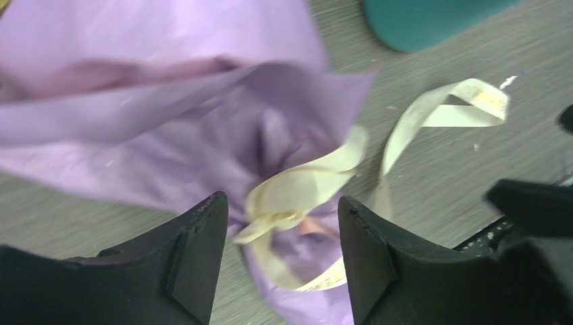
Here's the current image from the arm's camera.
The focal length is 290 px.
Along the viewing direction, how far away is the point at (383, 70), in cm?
About 29 cm from the camera.

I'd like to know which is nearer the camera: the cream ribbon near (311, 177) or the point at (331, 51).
The cream ribbon near (311, 177) is the nearer one.

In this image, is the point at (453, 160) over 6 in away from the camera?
yes

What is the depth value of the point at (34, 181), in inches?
Its depth is about 8 in.

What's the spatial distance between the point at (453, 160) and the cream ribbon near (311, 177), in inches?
About 9 in apart.

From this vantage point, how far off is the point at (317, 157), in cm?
Roughly 19 cm from the viewpoint.

